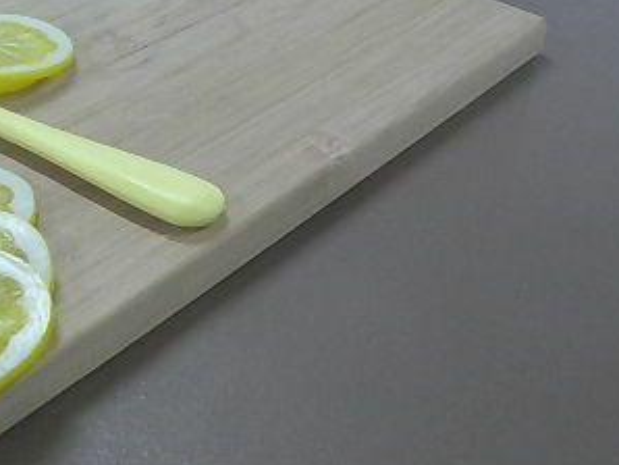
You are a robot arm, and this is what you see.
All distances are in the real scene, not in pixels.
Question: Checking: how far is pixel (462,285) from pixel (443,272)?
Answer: Approximately 0.8 cm.

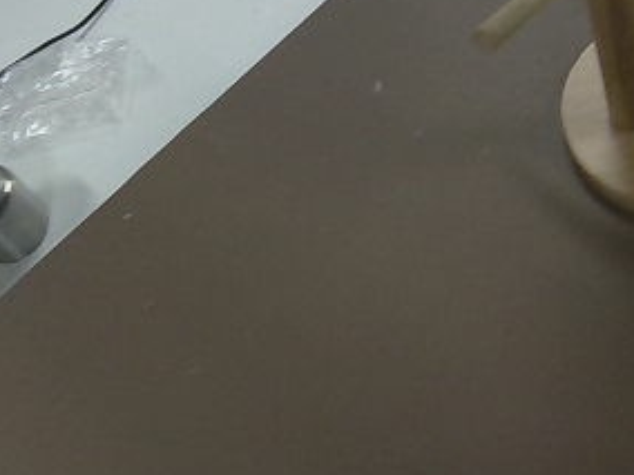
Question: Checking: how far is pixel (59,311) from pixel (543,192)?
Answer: Approximately 26.3 cm.

